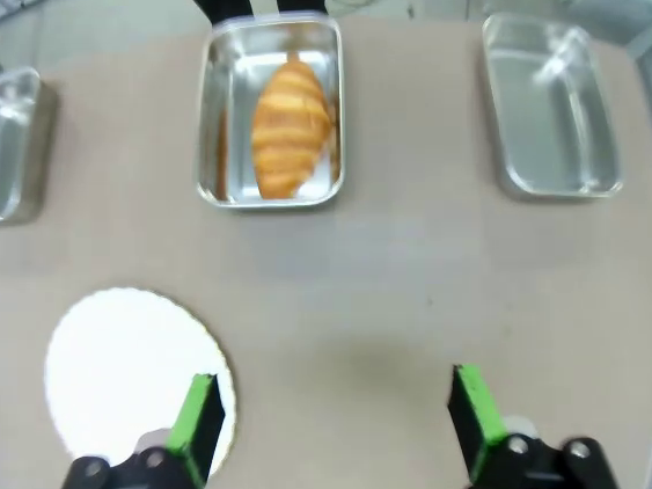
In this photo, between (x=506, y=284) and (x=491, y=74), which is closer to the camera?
(x=491, y=74)

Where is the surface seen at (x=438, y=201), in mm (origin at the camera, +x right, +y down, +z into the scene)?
(104, -41, 377)

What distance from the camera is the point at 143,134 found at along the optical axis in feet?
1.329

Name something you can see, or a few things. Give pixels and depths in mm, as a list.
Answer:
- round white scalloped plate (134, 366): 369 mm
- golden-brown bread (291, 140): 350 mm
- steel container (211, 152): 365 mm

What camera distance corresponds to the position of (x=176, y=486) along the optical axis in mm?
94

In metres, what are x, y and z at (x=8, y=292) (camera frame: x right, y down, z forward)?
(-0.379, 0.053, 0.397)

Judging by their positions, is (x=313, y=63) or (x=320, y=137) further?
(x=313, y=63)

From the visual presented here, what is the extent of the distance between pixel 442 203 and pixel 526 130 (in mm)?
122

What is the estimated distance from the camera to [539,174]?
37.5 cm

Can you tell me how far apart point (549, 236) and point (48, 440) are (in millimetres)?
589

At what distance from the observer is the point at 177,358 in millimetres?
364

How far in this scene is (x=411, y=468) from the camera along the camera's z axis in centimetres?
34.6

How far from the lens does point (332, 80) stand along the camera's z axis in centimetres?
39.2

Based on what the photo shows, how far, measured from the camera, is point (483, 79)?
0.381 metres

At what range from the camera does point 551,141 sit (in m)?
0.378

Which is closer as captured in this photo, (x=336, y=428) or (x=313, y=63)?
(x=336, y=428)

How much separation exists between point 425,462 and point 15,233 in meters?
0.518

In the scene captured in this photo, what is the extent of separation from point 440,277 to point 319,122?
175 mm
